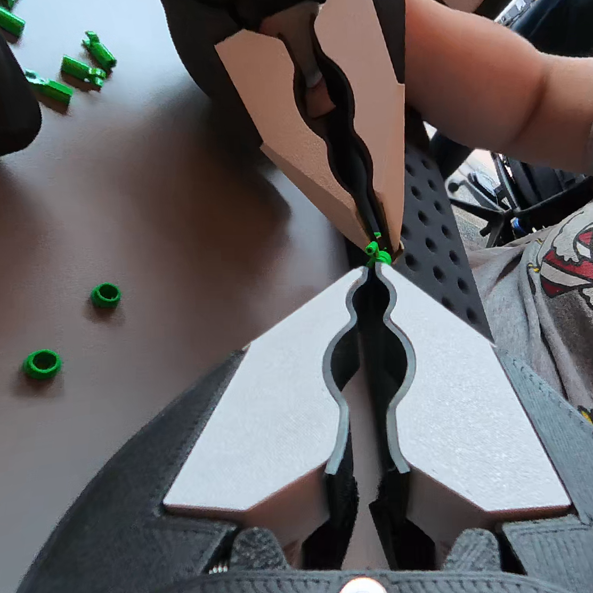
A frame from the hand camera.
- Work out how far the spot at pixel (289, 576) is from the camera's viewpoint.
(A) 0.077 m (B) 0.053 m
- B
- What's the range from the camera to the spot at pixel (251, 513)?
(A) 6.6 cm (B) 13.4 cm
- A
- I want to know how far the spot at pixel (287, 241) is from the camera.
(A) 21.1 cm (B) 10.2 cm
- A
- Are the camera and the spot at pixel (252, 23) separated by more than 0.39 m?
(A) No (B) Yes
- A
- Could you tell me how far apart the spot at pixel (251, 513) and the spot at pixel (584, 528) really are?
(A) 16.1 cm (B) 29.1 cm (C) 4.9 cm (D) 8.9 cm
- C
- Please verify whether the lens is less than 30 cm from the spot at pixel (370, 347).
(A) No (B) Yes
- B
